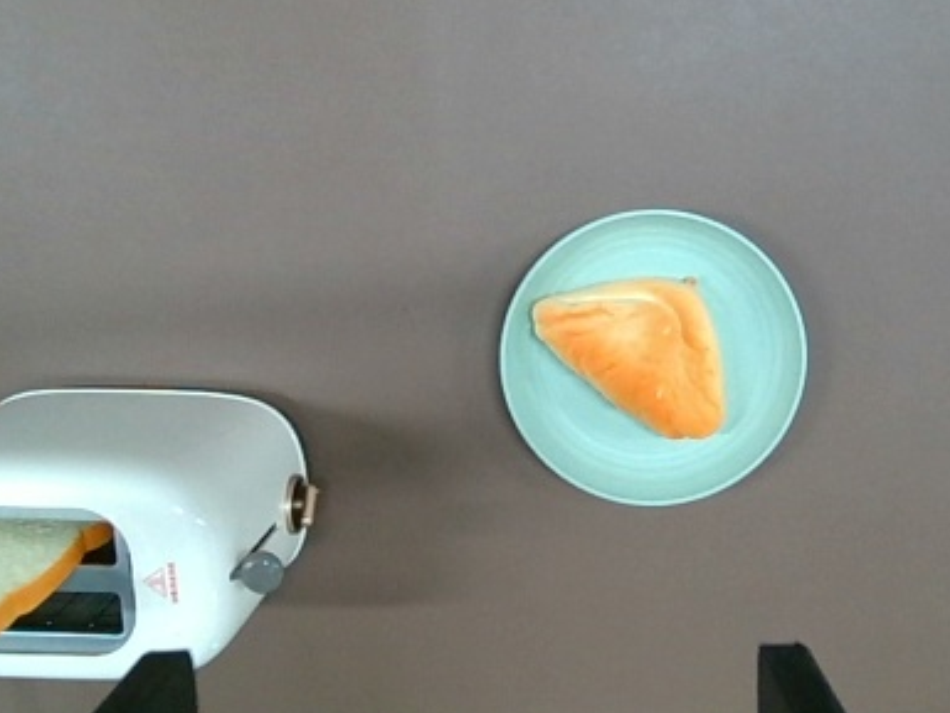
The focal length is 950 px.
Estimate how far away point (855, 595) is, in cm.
66.9
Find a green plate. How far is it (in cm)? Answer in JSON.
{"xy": [558, 423], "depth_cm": 64.5}
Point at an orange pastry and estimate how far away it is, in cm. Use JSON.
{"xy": [640, 351], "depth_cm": 59.9}
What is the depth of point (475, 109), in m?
0.619
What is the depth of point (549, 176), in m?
0.624
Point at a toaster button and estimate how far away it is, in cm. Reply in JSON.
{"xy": [255, 573], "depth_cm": 53.3}
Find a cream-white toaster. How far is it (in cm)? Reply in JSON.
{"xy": [117, 455], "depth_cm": 53.9}
